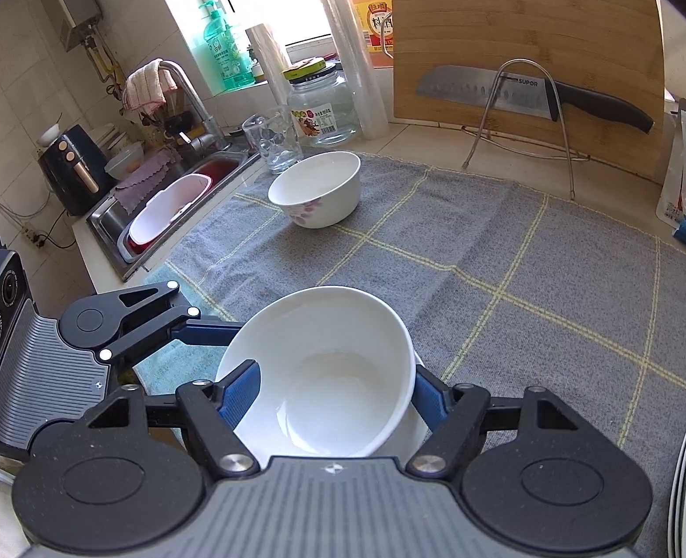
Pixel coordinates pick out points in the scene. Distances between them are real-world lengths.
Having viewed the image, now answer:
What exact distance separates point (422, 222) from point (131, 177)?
3.380 ft

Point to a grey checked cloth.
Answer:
[542,277]

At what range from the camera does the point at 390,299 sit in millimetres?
290

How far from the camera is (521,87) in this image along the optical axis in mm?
284

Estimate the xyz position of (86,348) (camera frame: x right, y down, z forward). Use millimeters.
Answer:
(-142, 37, 137)

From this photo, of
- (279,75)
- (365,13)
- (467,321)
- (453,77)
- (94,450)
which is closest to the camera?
(94,450)

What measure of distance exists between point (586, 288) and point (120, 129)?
1.69 meters

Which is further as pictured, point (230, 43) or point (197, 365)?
point (230, 43)

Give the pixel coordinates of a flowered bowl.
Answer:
(316, 188)

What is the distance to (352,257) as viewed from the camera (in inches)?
13.36

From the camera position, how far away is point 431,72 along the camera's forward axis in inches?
13.78

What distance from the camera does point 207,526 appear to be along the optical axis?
3.6 centimetres

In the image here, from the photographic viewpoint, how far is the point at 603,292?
225mm

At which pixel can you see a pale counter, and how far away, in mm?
(437, 136), 470 mm

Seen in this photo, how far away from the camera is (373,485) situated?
4.9 centimetres

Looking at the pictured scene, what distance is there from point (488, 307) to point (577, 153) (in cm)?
31.0

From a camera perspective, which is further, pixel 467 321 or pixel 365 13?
pixel 365 13

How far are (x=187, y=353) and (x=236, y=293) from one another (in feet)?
0.28

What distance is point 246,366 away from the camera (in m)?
0.13

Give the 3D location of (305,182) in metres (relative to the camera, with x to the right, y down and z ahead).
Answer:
(-0.048, -0.124, 0.406)
